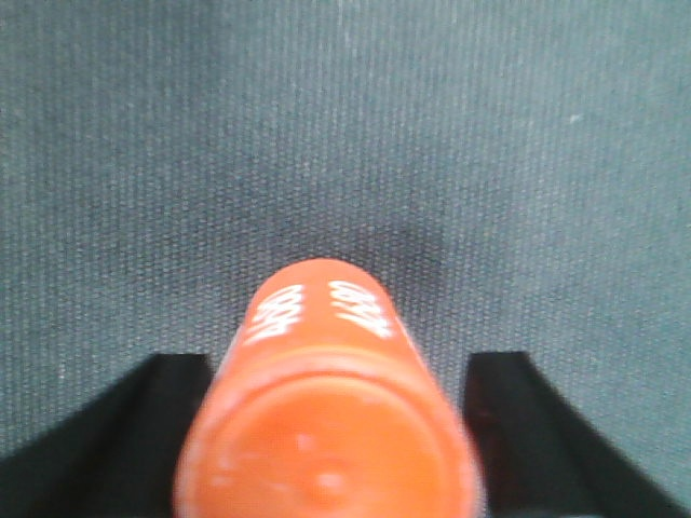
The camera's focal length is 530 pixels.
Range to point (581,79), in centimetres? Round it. 15 centimetres.
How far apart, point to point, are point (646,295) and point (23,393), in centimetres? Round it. 18 centimetres.
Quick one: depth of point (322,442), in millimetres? 77 millimetres.
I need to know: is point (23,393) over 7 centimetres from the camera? Yes.
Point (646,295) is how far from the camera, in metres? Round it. 0.16 metres.
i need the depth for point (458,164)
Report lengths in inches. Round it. 6 inches.
